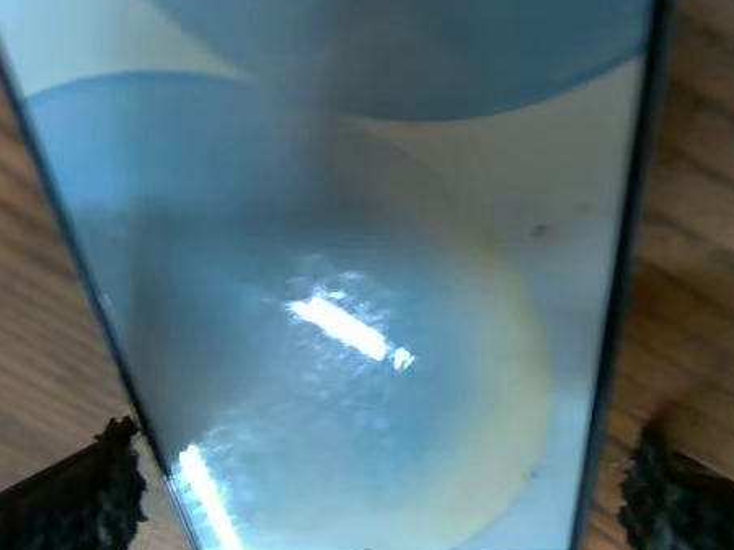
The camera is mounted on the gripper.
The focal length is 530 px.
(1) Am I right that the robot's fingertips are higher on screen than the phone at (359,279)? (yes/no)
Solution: No
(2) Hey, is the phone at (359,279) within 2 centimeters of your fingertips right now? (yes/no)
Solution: No
